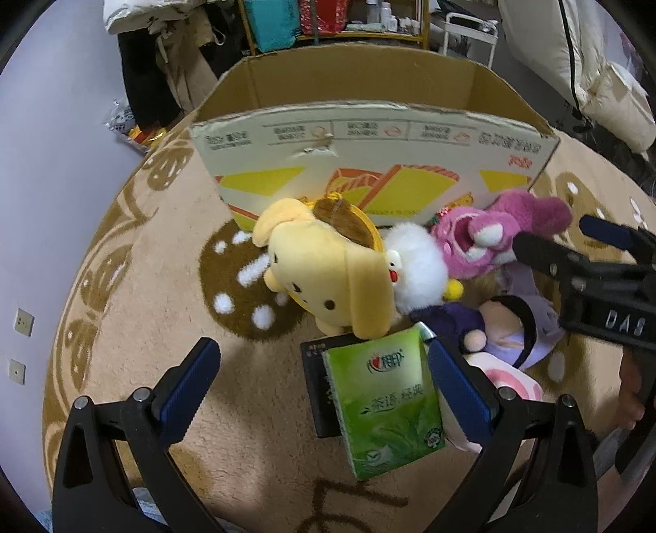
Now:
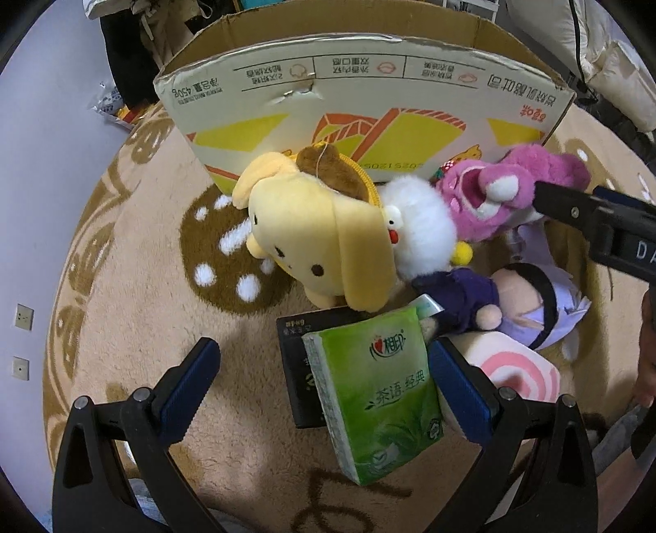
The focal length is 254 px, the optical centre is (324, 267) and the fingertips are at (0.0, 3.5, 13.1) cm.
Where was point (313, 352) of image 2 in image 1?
[326, 371]
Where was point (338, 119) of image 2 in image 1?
[349, 172]
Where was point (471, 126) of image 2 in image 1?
[464, 177]
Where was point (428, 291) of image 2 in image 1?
[423, 320]
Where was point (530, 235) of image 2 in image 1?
[517, 270]
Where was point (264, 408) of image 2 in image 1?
[274, 423]
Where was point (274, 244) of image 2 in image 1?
[291, 281]
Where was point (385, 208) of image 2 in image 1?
[387, 252]
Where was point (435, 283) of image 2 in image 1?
[429, 315]
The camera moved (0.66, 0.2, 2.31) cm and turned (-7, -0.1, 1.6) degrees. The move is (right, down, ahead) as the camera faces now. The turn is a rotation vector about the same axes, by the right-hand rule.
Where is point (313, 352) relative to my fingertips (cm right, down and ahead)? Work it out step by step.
Match in image 1: (326, 371)
Lens distortion: too large to triangulate
Depth by eye ~ 9.8 cm
Right of the camera = (x - centre x) * depth / focal length = (313 - 324) * 9.8 / 254 = -0.4 cm
Down from the camera = (y - centre y) * depth / focal length = (352 - 267) * 9.8 / 254 = 3.3 cm
Offset = (right, down, depth) - fingertips = (-0.4, 3.3, 9.8) - (0.0, 3.5, 13.1) = (-0.4, -0.2, -3.3) cm
Between the fingers? maybe
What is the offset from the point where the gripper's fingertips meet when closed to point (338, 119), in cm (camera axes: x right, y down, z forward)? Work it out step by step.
Match in image 1: (349, 172)
Lens distortion: too large to triangulate
Depth by eye ~ 11.8 cm
Right of the camera ~ 0.8 cm
Down from the camera ~ -7.9 cm
Offset = (right, down, depth) - fingertips = (0.8, -7.9, 11.8) - (0.0, 3.5, 13.1) = (0.8, -11.4, -1.3) cm
Between the fingers? no
